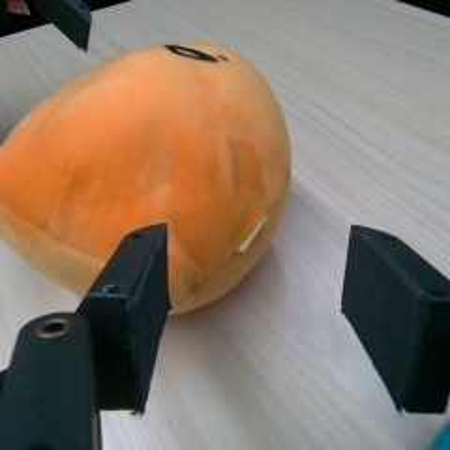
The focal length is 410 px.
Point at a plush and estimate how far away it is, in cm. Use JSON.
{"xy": [152, 145], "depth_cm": 15.3}
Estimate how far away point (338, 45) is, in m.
0.415
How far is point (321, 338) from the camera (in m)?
0.195
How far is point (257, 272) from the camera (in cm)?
22.5
